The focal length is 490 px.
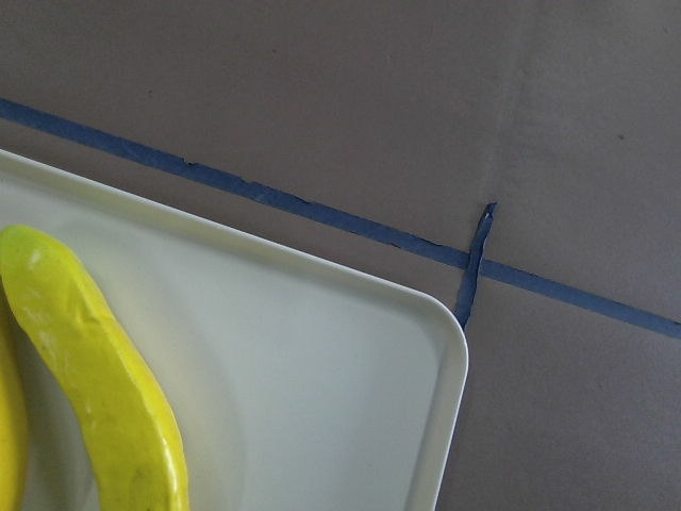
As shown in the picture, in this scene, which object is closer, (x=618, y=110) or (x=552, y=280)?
(x=552, y=280)

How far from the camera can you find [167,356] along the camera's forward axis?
0.242 meters

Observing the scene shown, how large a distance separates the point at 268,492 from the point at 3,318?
0.147 metres

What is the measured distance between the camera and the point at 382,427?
25.4 cm

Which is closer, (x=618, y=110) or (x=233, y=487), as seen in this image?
(x=233, y=487)

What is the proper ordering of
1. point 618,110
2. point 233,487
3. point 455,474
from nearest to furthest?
point 233,487 < point 455,474 < point 618,110

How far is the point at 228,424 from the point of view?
0.793 feet

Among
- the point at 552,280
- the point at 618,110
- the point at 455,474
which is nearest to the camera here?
the point at 455,474

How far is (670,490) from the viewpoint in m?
0.283

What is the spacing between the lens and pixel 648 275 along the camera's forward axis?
11.94 inches

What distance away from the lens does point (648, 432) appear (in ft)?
0.940

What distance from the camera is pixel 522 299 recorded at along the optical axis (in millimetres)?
284

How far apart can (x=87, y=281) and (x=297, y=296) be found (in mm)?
98

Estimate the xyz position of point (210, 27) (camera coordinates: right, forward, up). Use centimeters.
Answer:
(-7.3, 27.5, 12.8)

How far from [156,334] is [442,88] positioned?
0.212 meters

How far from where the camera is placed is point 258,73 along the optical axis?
0.276m

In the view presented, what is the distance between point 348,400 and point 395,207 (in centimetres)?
10.8

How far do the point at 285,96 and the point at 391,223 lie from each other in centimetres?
9.2

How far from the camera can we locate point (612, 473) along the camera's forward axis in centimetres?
27.8

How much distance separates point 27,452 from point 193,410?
71mm

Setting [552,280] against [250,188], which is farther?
[552,280]

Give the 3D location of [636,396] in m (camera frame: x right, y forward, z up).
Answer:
(0.173, 0.289, -0.081)

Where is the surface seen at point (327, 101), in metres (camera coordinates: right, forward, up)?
(-0.008, 0.281, 0.089)
